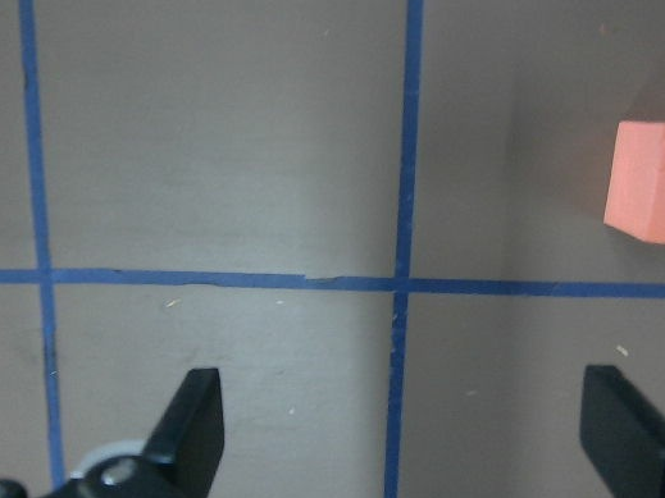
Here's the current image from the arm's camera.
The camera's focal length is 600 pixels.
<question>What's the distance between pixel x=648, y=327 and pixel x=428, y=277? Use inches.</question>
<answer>5.8 in.</answer>
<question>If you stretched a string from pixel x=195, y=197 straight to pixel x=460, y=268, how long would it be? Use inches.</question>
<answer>7.0 in.</answer>
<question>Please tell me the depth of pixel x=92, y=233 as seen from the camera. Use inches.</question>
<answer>15.8 in.</answer>
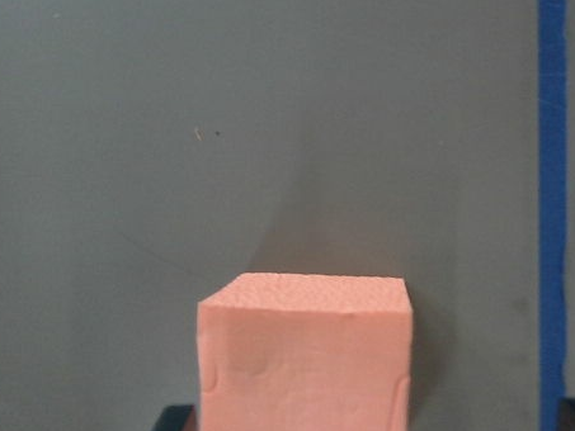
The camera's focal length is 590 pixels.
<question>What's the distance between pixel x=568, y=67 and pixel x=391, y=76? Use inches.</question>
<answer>2.4 in.</answer>
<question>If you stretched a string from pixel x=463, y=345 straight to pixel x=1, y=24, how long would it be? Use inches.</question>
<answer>8.2 in.</answer>
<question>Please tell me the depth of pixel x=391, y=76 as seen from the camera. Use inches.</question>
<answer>8.2 in.</answer>
